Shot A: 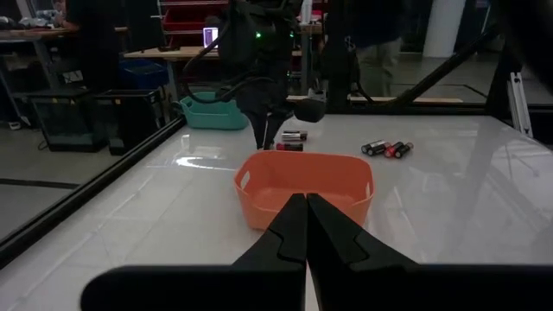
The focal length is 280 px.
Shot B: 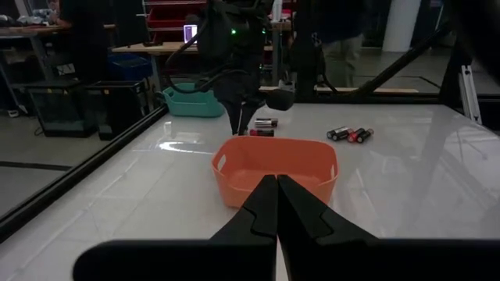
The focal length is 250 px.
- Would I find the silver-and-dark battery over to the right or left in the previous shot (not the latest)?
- Right
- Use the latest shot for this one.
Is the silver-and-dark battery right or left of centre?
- Right
